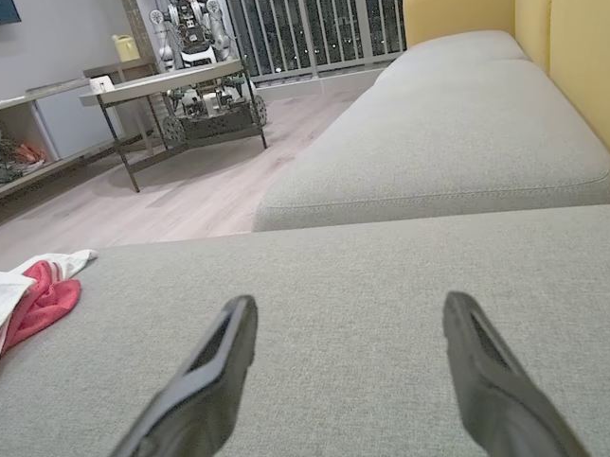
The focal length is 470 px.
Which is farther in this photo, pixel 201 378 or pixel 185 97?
pixel 185 97

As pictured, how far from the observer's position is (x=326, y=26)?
4000mm

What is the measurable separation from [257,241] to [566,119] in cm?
60.9

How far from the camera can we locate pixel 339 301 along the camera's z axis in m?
0.350

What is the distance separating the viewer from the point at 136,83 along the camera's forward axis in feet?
7.445

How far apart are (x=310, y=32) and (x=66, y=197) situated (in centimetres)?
247.3

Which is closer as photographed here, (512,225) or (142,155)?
(512,225)

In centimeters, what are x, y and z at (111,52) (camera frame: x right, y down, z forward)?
(-135.7, -123.5, 351.0)

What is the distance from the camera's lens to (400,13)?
3.767 metres

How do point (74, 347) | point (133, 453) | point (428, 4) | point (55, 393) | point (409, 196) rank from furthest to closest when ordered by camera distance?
point (428, 4)
point (409, 196)
point (74, 347)
point (55, 393)
point (133, 453)

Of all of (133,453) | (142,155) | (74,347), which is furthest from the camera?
(142,155)

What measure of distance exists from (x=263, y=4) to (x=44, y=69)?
6.169 feet

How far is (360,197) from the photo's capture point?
0.687 m

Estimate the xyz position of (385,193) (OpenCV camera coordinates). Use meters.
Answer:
(0.117, -0.050, 0.674)

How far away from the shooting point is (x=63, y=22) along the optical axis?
315.7 centimetres

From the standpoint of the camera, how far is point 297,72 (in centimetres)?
423.2

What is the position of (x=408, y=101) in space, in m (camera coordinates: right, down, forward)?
(0.235, -0.284, 1.063)

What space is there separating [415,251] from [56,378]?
29.9cm

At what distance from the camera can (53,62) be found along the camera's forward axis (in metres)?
3.065

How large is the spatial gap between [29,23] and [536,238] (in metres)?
3.333

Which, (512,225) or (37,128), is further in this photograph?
(37,128)

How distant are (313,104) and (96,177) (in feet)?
5.285

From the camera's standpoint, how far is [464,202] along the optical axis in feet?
2.058
